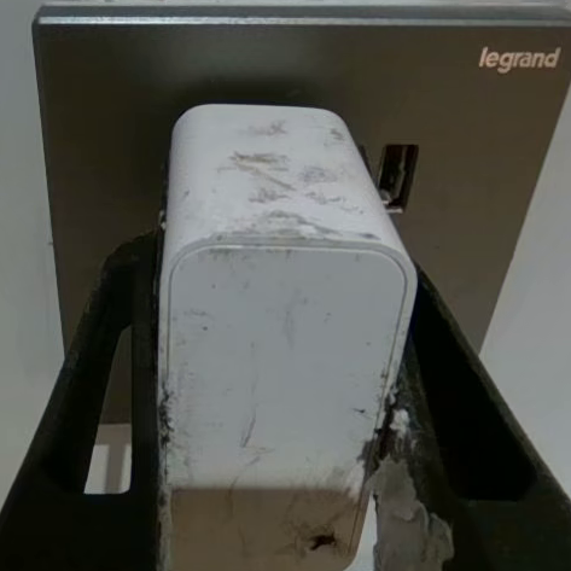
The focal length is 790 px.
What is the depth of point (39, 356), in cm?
16.9
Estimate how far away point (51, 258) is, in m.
0.154
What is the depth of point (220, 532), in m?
0.109
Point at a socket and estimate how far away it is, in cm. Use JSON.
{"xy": [309, 65], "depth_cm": 12.1}
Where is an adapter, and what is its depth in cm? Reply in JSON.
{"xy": [278, 331], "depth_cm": 9.3}
